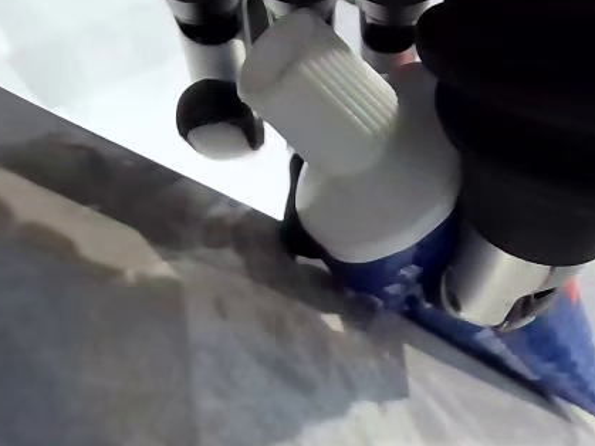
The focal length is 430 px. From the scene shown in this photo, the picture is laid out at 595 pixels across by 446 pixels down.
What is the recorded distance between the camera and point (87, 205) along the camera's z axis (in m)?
0.105

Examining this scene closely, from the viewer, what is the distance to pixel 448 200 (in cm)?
9.2

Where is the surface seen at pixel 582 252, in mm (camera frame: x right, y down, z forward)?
(59, 6, 85)

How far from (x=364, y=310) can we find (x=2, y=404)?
0.358ft

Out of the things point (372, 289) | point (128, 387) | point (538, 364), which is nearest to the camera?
point (128, 387)

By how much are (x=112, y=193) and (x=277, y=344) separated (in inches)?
2.29

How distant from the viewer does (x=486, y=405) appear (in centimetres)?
17.2

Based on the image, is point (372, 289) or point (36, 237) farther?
point (372, 289)

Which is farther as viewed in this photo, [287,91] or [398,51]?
[398,51]

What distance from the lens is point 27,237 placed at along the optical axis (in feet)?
0.300

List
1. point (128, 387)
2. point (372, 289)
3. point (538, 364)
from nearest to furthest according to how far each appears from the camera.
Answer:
1. point (128, 387)
2. point (372, 289)
3. point (538, 364)

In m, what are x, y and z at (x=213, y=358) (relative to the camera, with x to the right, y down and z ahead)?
(-0.020, 0.032, 0.102)

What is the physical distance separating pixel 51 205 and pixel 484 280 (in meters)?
0.103

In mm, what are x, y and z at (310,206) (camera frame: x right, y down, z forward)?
(3, -4, 104)

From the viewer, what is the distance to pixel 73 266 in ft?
0.307

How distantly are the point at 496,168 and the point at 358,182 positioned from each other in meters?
0.033

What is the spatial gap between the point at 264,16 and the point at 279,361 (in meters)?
0.101

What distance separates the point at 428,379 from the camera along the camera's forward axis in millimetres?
156

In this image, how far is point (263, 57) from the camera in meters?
0.094

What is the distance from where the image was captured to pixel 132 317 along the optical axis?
0.095 metres

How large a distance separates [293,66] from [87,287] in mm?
63

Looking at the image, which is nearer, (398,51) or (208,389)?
(208,389)

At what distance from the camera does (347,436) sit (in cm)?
11.7
